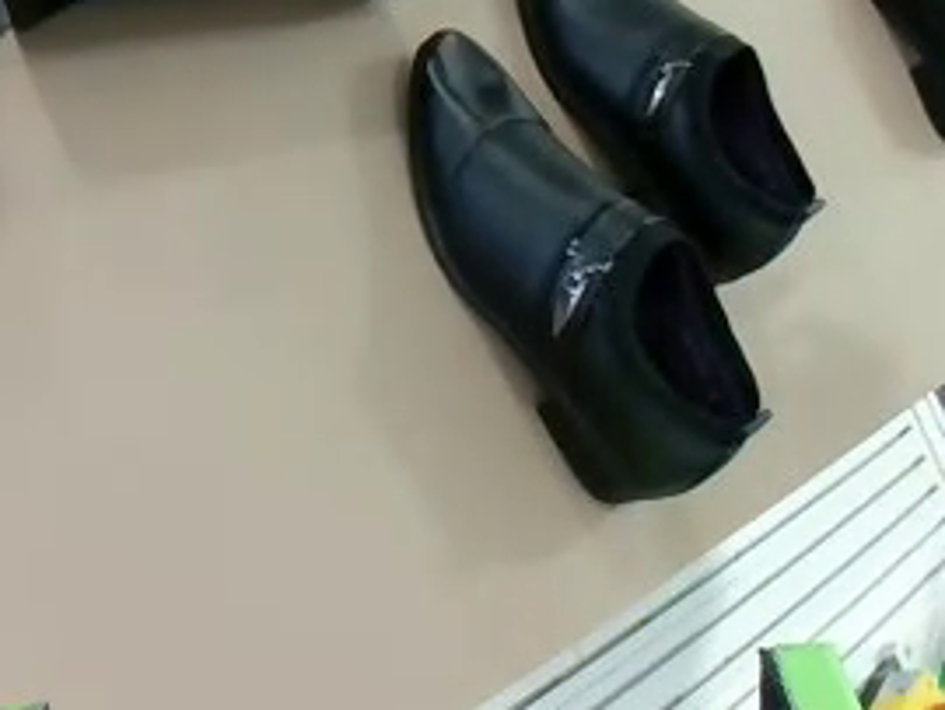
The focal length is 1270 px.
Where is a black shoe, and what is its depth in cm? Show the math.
Location: (589, 288)
Edges: (426, 42), (707, 473)
Size in the image = √((707 - 426)² + (473 - 42)²) = 515 px
Actual size ≈ 26.8 cm
Depth = focal length × actual size / size in the image = 1270 × 26.8 / 515 = 66.1 cm
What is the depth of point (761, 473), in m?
0.75
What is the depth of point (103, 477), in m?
0.52
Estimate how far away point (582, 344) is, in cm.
60.9
